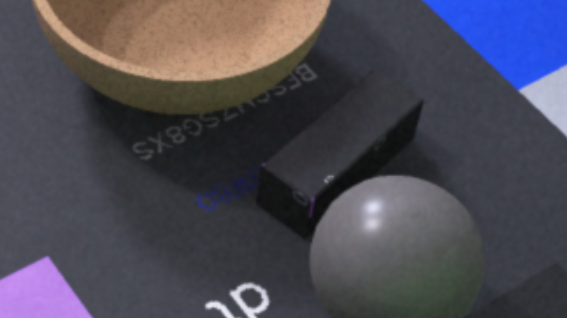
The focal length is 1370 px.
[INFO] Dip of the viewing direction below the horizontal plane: 50°
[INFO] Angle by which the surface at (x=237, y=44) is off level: 0°
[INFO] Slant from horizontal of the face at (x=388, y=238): 24°
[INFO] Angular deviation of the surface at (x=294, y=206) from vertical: 0°
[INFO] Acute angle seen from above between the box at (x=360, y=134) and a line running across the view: 50°
